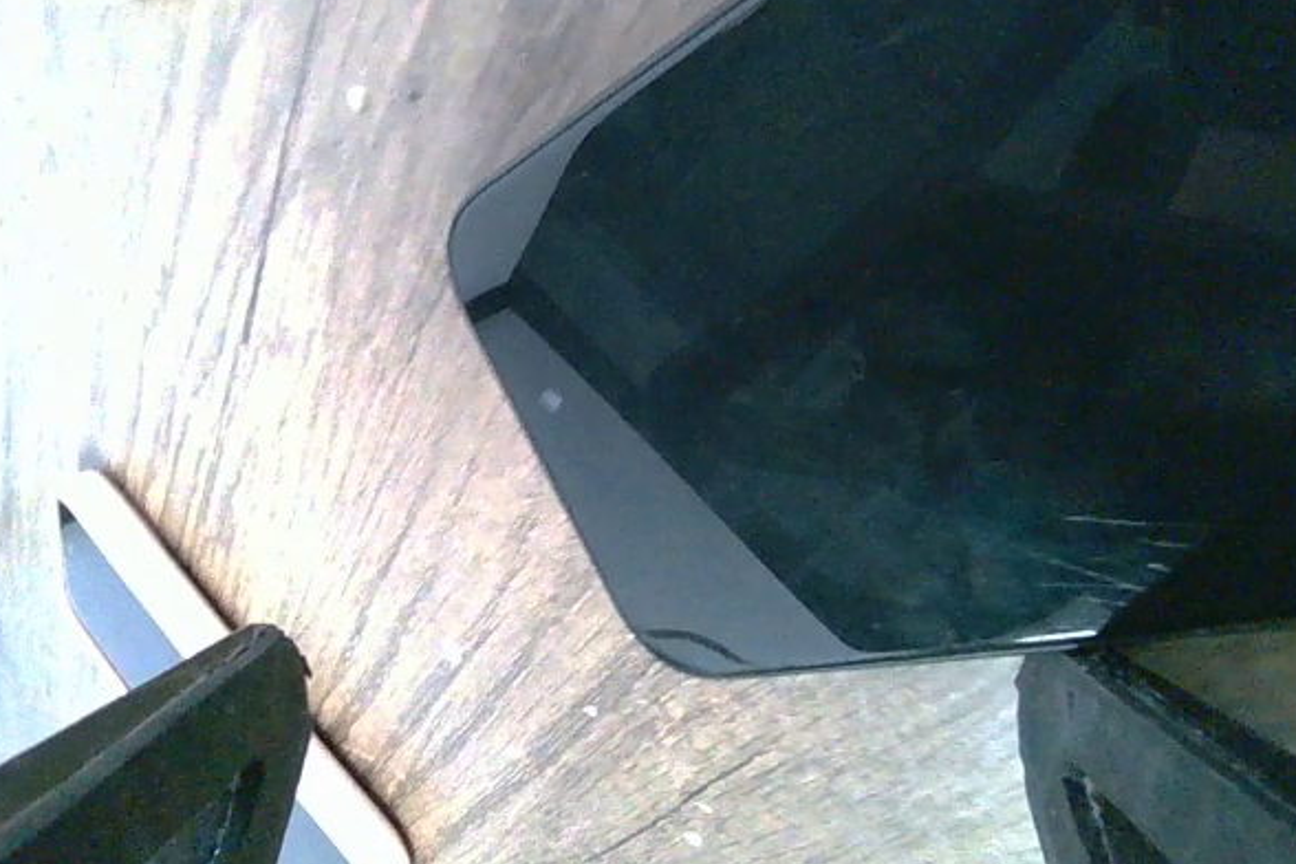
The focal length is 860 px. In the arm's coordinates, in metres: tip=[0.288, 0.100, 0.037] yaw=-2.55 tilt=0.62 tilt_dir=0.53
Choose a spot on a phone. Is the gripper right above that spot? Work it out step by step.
Phone: pixel (915, 327)
Where the gripper would land: (737, 607)
Gap right in the picture ≈ 0.017 m
Gap up in the picture ≈ 0.040 m
Picture right, in the arm's axes = (cos(yaw), sin(yaw)) = (cos(-2.55), sin(-2.55)) = (-0.830, -0.558)
Picture up, in the arm's axes = (-sin(yaw), cos(yaw)) = (0.558, -0.830)
Move = gap right · picture right + gap up · picture up = 0.017 · (-0.830, -0.558) + 0.040 · (0.558, -0.830) = (0.008, -0.043) m
Target = tip + move = (0.288, 0.100) + (0.008, -0.043) = (0.296, 0.057) m
Length of the move = √(0.008² + (-0.043)²) = 0.044 m
Lined up (within 0.02 m)? 0.044 ≥ 0.02, so no
